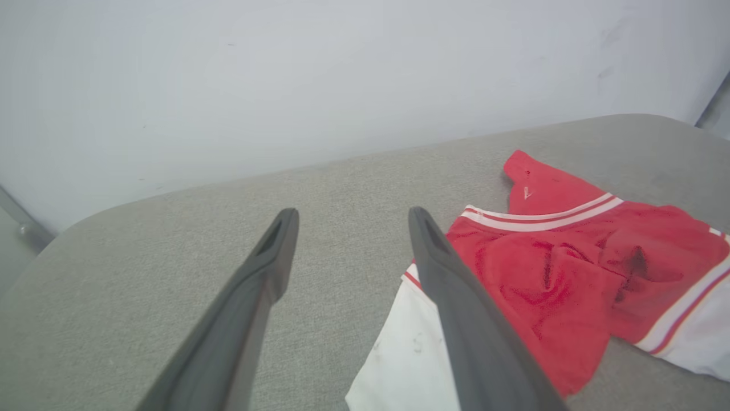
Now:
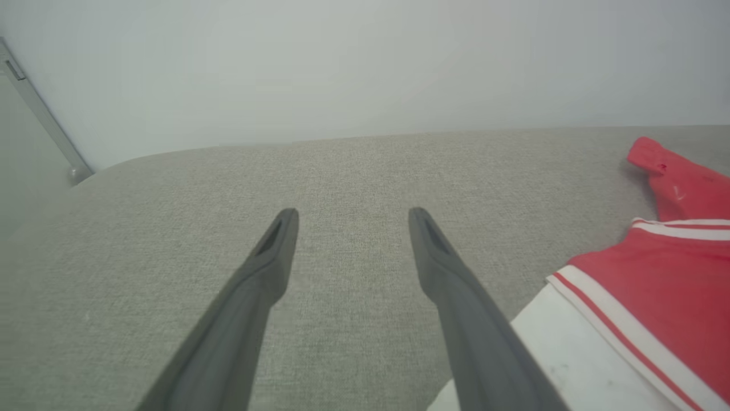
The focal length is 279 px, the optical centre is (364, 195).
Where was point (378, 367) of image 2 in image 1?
[336, 349]
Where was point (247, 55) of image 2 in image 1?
[190, 101]
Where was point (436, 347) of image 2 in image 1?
[371, 328]
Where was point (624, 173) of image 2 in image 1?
[500, 180]
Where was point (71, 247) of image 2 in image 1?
[72, 310]
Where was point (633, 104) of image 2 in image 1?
[527, 105]
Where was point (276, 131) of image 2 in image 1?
[227, 164]
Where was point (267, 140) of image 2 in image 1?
[219, 173]
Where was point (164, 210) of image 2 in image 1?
[147, 264]
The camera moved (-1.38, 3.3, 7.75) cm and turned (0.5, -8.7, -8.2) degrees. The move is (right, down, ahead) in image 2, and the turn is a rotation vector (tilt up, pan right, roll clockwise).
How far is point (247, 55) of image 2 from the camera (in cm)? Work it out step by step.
Same point in image 1: (190, 101)
Lens distortion: small
Without the rotation = (190, 101) rotated by (-0.5, 8.7, 8.2) degrees = (258, 91)
Disparity in y = 91 − 55 = 36 px
Pixels from centre = 91 − 195 = -104 px
Depth = (focal length × move down − pixels from centre × move ahead) / disparity = (279 × 3.3 − (-104) × 7.75) / 36 = (920.7 − (-806)) / 36 = 1726.7 / 36 = 48.0 cm
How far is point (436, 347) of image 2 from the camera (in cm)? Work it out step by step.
Same point in image 1: (371, 328)
Lens distortion: small
Without the rotation = (371, 328) rotated by (-0.5, 8.7, 8.2) degrees = (394, 335)
Disparity in x = 394 − 436 = -42 px
Pixels from centre = 394 − 364 = 30 px
Depth = (focal length × move right − pixels from centre × move ahead) / disparity = (279 × (-1.38) − 30 × 7.75) / (-42) = (-385.02 − 232.5) / (-42) = -617.52 / (-42) = 14.7 cm
